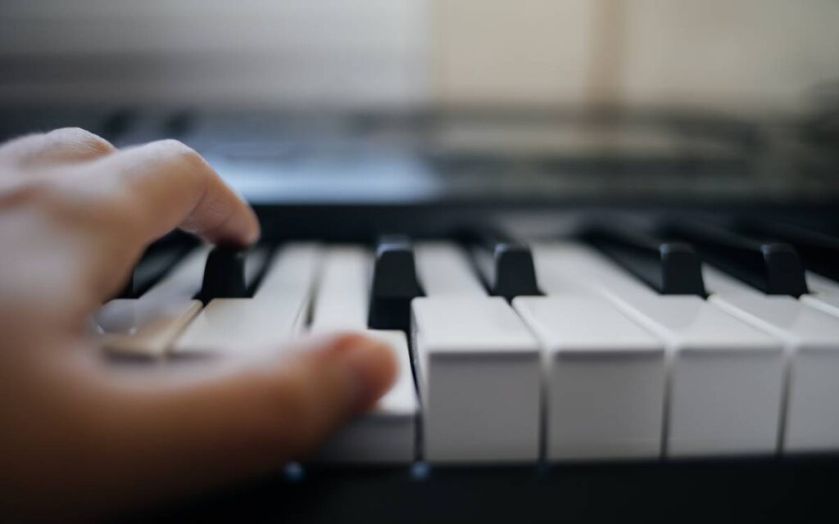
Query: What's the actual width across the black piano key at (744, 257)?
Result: about 11 mm
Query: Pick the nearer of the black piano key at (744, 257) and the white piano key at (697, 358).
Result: the white piano key
